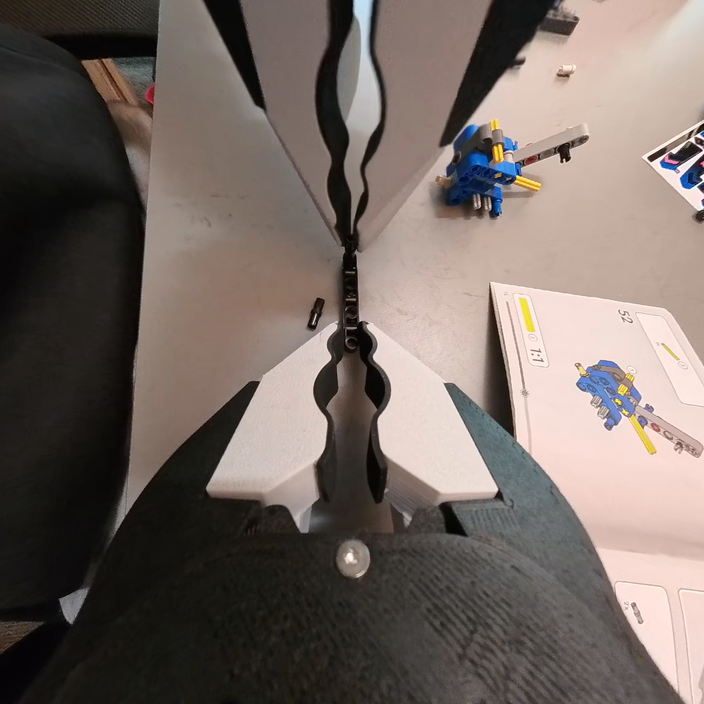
the beam located at (350, 293) distance to camera: 157 mm.
farther from viewpoint the spot at (164, 148) vs the spot at (295, 460): The spot at (164, 148).
the open instruction booklet located at (609, 381) camera depth: 141 mm.
the small black pin located at (315, 313) depth from viewpoint: 152 mm.
depth at the dark chair located at (57, 304): 153 mm.
the sticker sheet located at (685, 160) camera distance: 204 mm.
estimated depth of the spot at (696, 676): 120 mm.
the spot at (27, 510) distance from lens: 135 mm.
